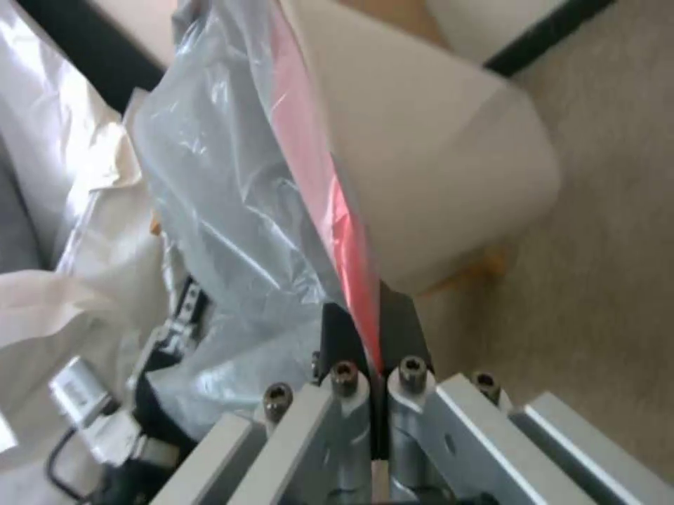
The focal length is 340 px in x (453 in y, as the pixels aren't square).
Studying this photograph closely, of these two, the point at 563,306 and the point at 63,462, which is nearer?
the point at 63,462

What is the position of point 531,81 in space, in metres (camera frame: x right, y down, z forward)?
(0.372, -0.250, 0.654)

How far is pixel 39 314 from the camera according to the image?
1.297ft

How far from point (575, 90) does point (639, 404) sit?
1.291ft

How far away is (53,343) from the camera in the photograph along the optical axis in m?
0.407

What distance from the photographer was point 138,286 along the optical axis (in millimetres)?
566

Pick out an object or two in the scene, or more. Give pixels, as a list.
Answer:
- trash can (428, 160)

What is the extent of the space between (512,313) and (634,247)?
0.169 meters

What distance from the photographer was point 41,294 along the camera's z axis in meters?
0.411

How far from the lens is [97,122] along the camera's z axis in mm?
629

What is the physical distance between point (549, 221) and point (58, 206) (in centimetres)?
85.8

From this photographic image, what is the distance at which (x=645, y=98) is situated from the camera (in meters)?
0.506

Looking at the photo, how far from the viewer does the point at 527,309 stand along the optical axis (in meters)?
0.529

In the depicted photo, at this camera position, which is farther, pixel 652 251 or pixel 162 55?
pixel 162 55

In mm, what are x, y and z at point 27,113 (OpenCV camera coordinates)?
(-540, -184, 591)

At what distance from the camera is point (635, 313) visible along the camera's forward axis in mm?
436

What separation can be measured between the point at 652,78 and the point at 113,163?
868mm
